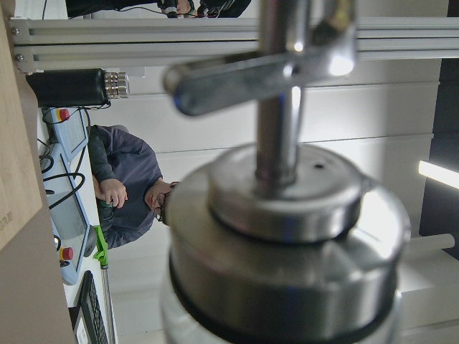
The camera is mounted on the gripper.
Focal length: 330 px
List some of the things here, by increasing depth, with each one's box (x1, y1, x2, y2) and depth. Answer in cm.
metal and glass dispenser: [162, 0, 410, 344]; 15.6 cm
black thermos bottle: [26, 69, 129, 108]; 60.1 cm
black keyboard: [80, 271, 108, 344]; 93.2 cm
green grabber tool: [93, 225, 115, 344]; 117.4 cm

